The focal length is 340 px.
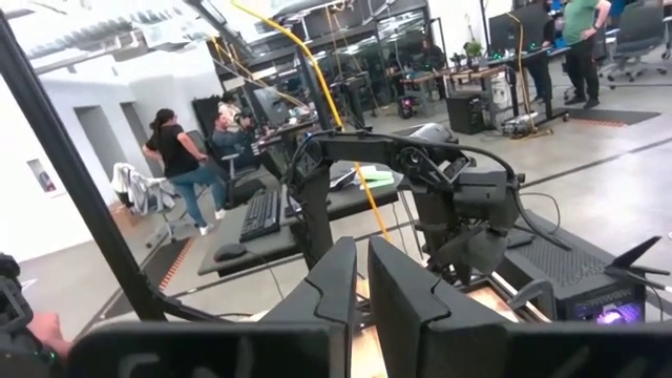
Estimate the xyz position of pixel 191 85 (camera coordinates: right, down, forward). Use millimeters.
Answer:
(-2274, -1699, 5444)

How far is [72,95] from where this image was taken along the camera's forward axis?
16.189ft

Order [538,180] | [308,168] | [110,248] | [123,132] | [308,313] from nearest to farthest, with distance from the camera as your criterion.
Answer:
1. [308,313]
2. [308,168]
3. [110,248]
4. [538,180]
5. [123,132]

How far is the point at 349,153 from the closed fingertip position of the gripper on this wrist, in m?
0.409

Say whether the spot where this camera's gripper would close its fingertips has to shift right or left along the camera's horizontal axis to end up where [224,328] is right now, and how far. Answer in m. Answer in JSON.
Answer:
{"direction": "left", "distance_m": 0.022}

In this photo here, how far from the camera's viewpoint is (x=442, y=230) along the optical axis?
46.6 centimetres

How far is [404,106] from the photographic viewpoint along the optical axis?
5.985m

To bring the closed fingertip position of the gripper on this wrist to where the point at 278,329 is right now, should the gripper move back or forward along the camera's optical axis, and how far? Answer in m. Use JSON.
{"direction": "back", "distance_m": 0.073}

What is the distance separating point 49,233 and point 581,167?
6716mm

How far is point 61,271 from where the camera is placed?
14.620 feet

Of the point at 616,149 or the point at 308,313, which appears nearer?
the point at 308,313

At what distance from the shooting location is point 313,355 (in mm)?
37

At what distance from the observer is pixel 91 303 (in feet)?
10.967

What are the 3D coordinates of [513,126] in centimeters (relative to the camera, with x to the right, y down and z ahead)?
(239.2, -86.4, 450.5)

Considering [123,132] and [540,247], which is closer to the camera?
[540,247]

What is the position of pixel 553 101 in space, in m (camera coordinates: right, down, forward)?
(3.180, -1.305, 4.887)

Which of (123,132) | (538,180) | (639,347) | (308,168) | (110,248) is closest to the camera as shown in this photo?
(639,347)

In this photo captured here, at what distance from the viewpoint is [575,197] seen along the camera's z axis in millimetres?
2673

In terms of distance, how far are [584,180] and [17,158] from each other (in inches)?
264.36

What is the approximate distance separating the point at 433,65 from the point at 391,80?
2.352 ft

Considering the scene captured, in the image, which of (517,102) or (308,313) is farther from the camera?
(517,102)

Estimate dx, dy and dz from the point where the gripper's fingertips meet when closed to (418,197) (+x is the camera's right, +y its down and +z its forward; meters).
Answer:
(0.106, -0.010, 0.360)

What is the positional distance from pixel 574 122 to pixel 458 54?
78.11 inches

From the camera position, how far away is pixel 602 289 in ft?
3.024

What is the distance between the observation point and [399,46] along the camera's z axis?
5660mm

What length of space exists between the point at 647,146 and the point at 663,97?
1.773 m

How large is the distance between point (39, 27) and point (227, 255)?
4800 millimetres
